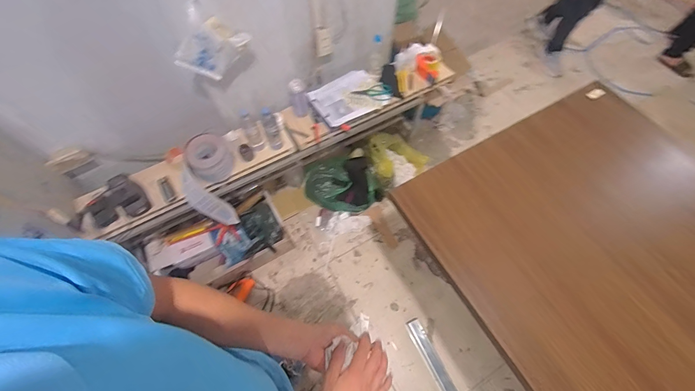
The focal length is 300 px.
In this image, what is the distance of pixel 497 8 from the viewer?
2114 mm

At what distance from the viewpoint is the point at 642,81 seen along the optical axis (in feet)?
5.97

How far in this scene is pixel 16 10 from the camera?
915 mm

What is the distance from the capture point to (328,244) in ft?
5.20

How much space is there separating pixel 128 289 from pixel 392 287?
1296 millimetres

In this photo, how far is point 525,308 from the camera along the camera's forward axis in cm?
71.4

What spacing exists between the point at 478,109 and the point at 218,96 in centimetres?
145.8

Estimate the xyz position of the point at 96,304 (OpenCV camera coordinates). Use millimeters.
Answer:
(-216, 94, 262)

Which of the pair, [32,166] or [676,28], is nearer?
[32,166]

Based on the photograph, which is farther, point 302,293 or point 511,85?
point 511,85

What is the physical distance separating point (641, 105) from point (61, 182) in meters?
3.01

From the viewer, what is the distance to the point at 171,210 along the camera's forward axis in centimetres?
123.1

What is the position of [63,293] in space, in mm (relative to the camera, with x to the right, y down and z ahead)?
(-226, 78, 243)

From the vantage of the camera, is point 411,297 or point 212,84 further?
point 411,297

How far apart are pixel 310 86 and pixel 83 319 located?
1.34 metres

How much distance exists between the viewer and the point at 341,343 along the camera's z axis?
0.55 metres

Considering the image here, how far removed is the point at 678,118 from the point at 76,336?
8.793ft

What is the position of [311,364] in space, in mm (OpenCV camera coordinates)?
(-65, 299, 540)

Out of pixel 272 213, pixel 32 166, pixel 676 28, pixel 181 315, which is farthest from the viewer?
pixel 676 28

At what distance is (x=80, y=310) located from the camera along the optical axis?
0.804 ft

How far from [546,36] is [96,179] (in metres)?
2.53

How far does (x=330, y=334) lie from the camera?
21.93 inches

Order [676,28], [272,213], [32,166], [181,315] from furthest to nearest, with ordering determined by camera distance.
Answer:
[676,28] > [272,213] > [32,166] > [181,315]
